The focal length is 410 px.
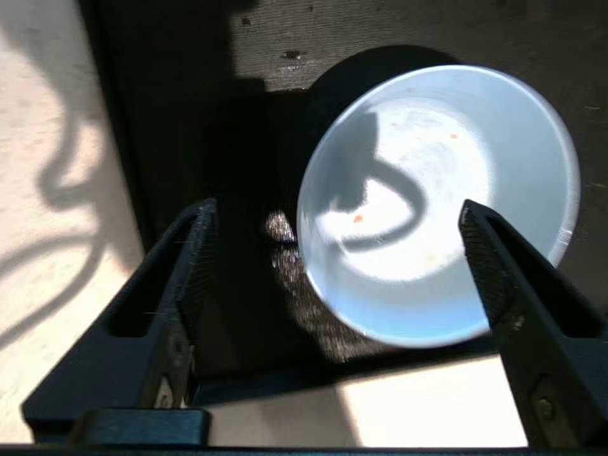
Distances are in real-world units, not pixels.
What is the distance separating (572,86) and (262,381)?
0.237m

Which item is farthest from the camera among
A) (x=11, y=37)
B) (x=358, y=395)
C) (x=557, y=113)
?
(x=358, y=395)

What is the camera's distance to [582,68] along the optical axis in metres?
0.215

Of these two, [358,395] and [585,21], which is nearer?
[585,21]

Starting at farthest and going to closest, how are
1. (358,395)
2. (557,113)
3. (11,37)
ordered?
1. (358,395)
2. (557,113)
3. (11,37)

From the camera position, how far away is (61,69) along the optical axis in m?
0.188

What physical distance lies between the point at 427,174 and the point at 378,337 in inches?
3.53

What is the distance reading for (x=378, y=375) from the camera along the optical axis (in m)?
0.264

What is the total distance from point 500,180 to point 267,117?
0.120 m

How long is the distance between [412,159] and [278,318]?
0.376 feet

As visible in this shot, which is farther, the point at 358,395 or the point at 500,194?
the point at 358,395

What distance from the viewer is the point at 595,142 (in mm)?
230

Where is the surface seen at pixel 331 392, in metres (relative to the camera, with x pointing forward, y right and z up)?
(0.266, 0.018, -0.108)

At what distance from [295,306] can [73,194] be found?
13.0 cm

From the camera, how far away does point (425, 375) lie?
0.272m

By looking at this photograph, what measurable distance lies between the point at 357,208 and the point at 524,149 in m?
0.083

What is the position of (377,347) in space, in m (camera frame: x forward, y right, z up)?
(0.253, 0.046, -0.074)

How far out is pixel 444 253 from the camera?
8.93 inches

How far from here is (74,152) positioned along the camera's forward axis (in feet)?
0.655

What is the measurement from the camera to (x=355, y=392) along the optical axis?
26.9cm

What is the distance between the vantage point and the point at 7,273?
0.214 metres

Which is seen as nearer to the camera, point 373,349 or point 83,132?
point 83,132

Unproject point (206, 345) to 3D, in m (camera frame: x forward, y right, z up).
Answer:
(0.234, -0.055, -0.067)
